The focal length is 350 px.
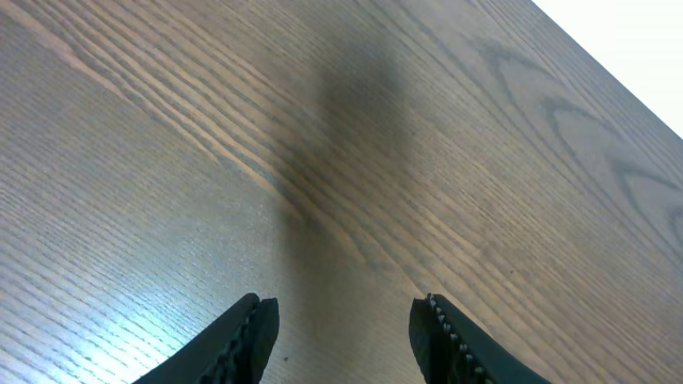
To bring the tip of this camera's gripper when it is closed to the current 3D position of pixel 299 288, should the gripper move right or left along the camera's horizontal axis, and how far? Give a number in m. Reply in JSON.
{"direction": "left", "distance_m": 0.033}

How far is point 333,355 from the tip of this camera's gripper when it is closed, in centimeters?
19.0

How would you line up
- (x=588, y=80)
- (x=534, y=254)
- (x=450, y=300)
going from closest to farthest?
(x=450, y=300) < (x=534, y=254) < (x=588, y=80)

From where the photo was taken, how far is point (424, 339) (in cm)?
6.9

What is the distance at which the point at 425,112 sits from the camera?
0.320 m

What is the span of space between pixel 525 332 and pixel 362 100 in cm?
25.7

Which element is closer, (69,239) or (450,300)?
(69,239)

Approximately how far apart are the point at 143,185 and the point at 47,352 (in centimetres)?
11.6

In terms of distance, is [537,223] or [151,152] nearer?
[151,152]

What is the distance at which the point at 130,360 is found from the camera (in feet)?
0.735

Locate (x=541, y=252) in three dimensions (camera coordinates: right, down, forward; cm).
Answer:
(19.2, 5.8, 33.5)

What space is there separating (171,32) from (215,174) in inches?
4.54

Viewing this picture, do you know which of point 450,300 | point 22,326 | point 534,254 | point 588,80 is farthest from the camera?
point 588,80

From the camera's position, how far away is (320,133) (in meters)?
0.286

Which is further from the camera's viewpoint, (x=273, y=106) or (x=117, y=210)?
(x=273, y=106)

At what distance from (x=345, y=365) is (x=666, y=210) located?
410 mm

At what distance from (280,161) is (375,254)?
107 mm

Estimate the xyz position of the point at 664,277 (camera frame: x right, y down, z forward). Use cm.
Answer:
(35.4, 9.5, 38.0)

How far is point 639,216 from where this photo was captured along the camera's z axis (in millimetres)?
383

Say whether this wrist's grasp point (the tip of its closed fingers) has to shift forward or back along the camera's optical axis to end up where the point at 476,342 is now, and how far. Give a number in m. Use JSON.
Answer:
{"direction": "back", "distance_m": 0.031}

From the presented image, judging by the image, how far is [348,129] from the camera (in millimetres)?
294

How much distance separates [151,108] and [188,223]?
0.089 meters

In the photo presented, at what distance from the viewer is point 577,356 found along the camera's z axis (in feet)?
1.079

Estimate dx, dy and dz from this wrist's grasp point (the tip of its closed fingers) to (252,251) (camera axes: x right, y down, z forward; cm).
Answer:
(-6.7, 1.0, 16.1)

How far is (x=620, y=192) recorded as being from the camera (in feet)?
1.244

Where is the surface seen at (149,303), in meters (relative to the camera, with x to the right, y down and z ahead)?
(-0.131, 0.075, 0.232)

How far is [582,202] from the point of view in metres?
0.360
